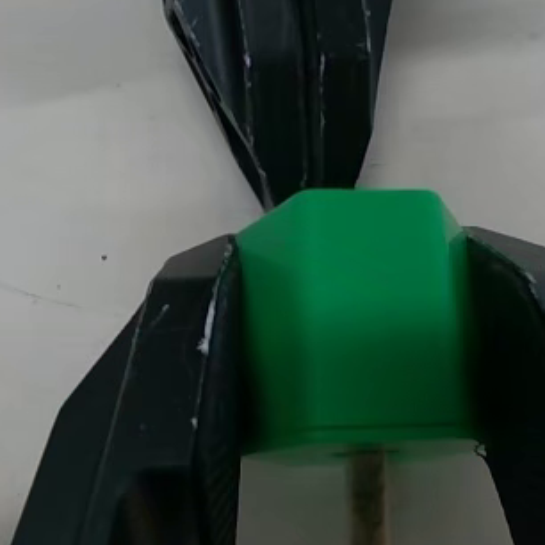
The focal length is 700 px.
### How wide do my fingers need to spread to hold the green block? No need to be exact.
1 in

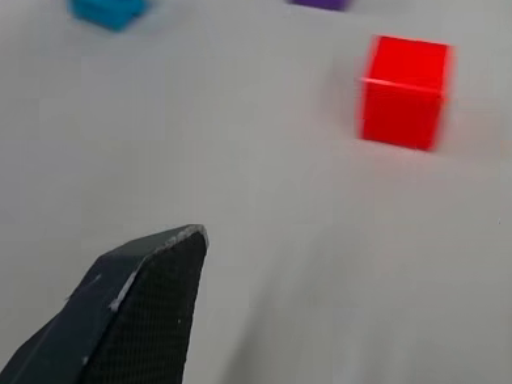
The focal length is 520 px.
### How wide do my fingers need to spread to hold the red block?
A) 1 in B) 4 in C) 2 in D) 3 in
A) 1 in

